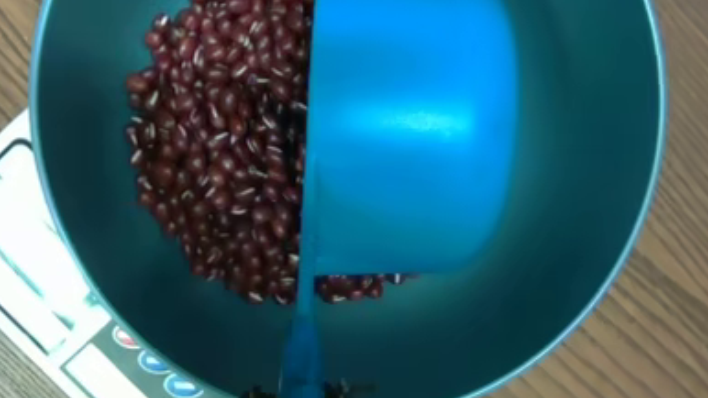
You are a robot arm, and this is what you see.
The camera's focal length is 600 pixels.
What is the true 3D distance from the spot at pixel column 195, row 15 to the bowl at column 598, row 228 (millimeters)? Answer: 141
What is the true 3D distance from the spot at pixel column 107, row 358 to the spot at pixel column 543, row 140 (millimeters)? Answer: 183
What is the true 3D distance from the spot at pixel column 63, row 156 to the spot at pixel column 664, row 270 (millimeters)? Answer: 264
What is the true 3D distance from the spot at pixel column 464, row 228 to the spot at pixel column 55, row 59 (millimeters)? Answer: 110
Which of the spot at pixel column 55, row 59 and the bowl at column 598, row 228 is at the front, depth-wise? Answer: spot at pixel column 55, row 59
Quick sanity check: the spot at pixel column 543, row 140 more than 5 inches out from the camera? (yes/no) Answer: Yes.
